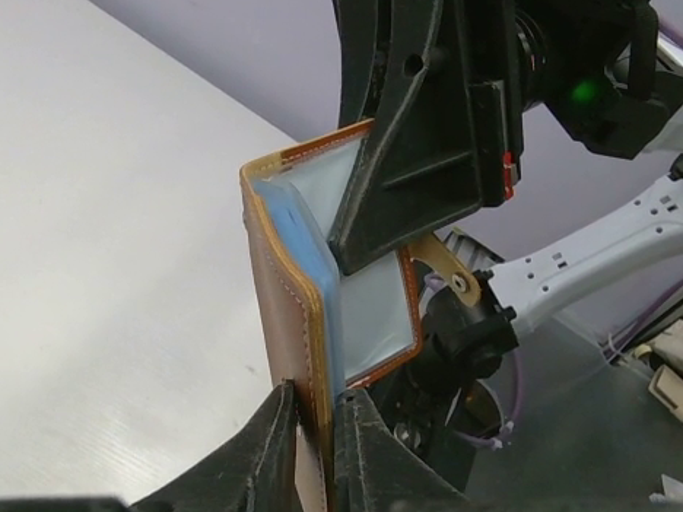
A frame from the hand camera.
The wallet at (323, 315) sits 0.027 meters from the gripper's fingertips.
